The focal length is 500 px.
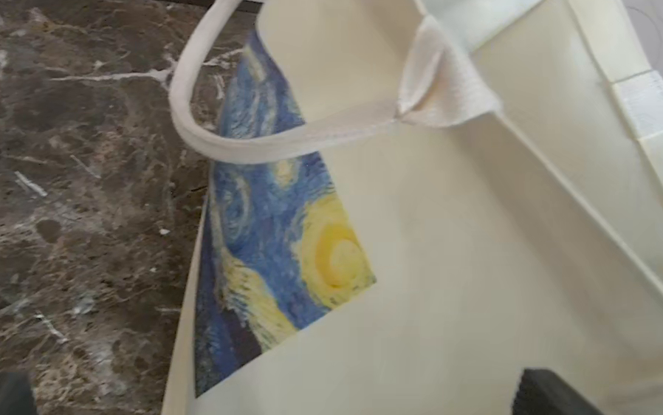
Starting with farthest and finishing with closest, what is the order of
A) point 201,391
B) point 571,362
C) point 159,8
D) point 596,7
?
point 159,8 > point 596,7 > point 201,391 > point 571,362

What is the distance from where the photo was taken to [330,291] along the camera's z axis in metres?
0.222

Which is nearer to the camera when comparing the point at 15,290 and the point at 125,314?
the point at 15,290

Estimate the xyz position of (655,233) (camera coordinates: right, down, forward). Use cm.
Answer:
(19.0, 1.0, 32.8)

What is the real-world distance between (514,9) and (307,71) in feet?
0.608

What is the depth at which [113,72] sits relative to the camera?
415 millimetres

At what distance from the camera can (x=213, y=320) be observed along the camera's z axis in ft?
0.946

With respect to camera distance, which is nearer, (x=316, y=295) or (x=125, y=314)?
(x=316, y=295)

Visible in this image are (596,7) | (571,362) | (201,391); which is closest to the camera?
(571,362)

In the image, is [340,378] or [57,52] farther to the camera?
[57,52]

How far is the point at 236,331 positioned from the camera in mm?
267

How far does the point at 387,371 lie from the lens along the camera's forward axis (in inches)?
8.07

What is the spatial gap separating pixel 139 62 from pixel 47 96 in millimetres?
97

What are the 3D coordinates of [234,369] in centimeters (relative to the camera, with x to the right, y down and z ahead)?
(-5.2, 7.6, 26.8)

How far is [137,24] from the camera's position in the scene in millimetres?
454

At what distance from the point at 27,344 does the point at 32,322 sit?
0.012m

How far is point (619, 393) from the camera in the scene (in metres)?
0.157

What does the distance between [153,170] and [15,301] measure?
0.460ft

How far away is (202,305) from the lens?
0.985 feet

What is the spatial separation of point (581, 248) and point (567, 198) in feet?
0.045

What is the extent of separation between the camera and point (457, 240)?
18.3 centimetres

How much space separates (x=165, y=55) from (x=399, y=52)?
0.352 m

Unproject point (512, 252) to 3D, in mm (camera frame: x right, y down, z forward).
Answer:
(57, 11, 172)
